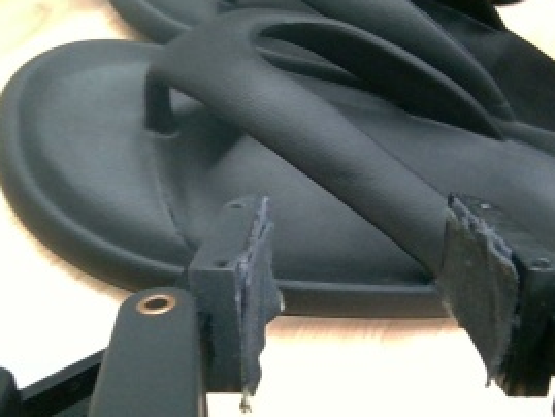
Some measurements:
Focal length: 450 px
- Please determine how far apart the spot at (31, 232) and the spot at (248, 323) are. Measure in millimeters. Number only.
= 111
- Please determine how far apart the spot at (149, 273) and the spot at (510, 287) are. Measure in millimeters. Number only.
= 115
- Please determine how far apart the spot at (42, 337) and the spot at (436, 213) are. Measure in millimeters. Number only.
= 134
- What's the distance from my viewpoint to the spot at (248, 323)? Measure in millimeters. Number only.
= 81
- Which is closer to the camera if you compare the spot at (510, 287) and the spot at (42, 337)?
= spot at (510, 287)
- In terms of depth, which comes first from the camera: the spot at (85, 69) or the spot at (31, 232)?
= spot at (31, 232)
